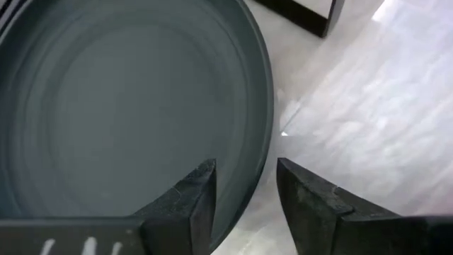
The end-effector-frame vertical offset from the gripper line to the dark grey plate located at (137, 95) comes out to 0.023 meters up.
In the gripper's forward direction, the gap from the tips to the dark grey plate located at (137, 95) measures 0.066 meters.
The TCP must translate sideways to align with the dark grey plate located at (137, 95), by 0.076 meters to the left.
